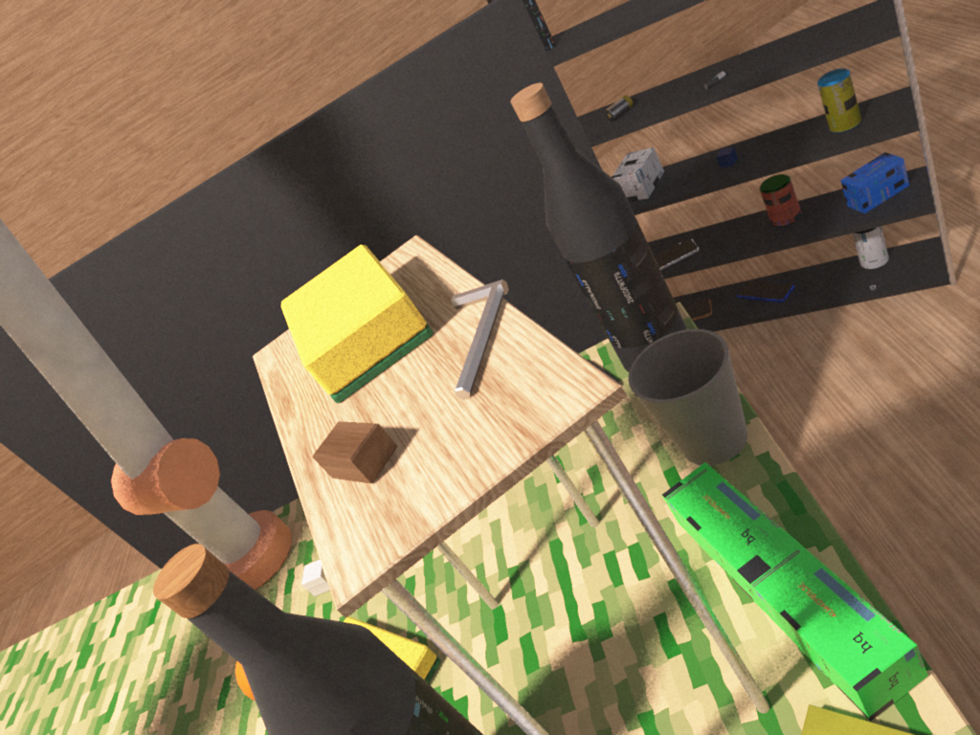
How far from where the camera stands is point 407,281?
1.541 ft

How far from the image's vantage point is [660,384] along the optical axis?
2.144 ft

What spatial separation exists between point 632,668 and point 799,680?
0.377 ft

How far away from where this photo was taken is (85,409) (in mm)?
713

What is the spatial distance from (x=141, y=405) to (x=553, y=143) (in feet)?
1.558

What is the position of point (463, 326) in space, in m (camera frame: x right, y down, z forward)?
(-0.014, -0.021, 0.392)

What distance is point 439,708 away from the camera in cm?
44.5

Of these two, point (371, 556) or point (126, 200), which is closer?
point (371, 556)

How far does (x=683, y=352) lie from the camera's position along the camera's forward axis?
645mm

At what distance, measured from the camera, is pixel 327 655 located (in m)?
0.390

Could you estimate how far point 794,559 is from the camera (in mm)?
496

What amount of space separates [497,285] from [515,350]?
5.4cm

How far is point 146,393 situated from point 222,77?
176.5 cm

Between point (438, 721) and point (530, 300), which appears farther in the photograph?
point (530, 300)

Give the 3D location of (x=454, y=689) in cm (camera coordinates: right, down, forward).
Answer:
(-2.9, 25.9, 60.2)

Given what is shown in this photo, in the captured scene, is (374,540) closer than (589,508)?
Yes

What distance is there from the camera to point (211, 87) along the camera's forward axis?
8.438 feet

